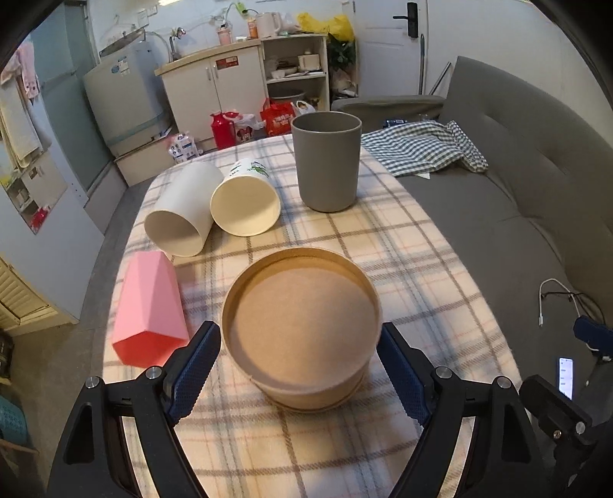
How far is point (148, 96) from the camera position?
1043 millimetres

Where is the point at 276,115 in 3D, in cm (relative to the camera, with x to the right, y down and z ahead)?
(-15.4, -101.3, 140.0)

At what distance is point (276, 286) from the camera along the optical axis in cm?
11.8

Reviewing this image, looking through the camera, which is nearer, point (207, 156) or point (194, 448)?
point (194, 448)

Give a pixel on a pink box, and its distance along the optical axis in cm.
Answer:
[147, 306], 14.3 cm

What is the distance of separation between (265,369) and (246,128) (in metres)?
1.604

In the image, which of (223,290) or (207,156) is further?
(207,156)

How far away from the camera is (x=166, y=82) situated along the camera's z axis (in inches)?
42.24

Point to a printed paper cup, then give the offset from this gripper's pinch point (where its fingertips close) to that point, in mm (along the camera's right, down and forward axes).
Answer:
(247,201), offset (-52, -97, 103)

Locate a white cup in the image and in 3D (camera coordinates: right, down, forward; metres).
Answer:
(182, 211), at (-0.110, -0.048, 0.200)

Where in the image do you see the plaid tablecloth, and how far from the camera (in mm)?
[402, 245], 229 mm

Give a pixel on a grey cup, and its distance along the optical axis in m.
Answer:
(326, 163), 0.212 m

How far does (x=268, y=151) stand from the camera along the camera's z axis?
378 mm

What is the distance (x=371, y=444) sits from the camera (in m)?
0.124

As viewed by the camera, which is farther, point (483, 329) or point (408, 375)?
point (483, 329)

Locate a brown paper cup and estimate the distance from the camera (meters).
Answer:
[302, 329], 0.102 meters

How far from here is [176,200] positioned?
205mm

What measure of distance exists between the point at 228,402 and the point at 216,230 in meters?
0.192

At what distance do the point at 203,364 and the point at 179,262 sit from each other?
0.185m

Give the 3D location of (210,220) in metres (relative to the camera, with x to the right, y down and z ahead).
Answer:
(-0.093, -0.045, 0.237)

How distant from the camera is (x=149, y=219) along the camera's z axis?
20.4 centimetres

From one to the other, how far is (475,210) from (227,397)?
0.735 meters

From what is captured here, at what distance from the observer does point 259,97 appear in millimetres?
1379
